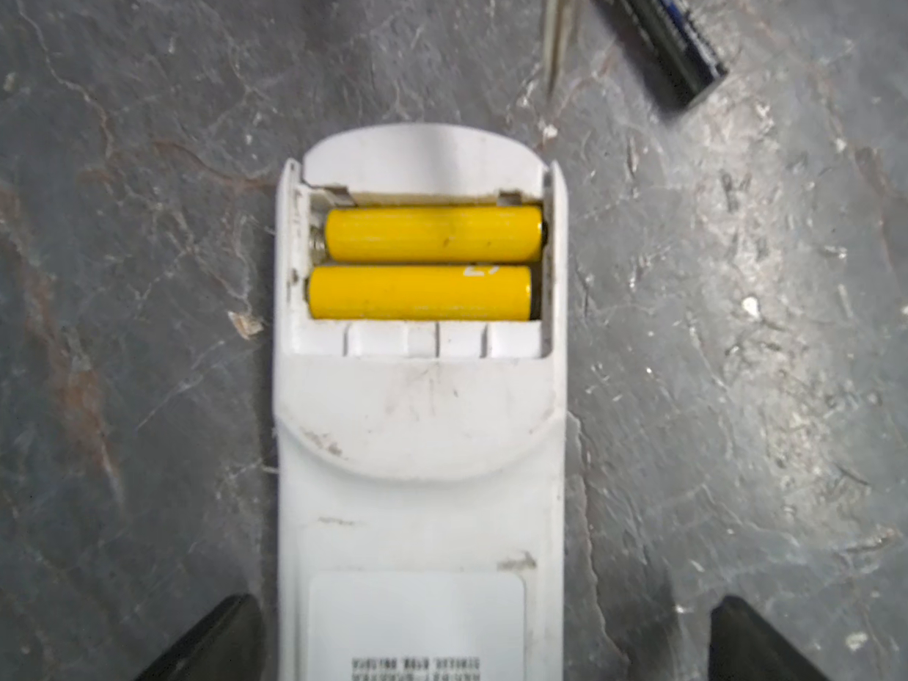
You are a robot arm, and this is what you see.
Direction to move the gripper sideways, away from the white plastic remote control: right.
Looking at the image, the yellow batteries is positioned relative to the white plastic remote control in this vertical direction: up.
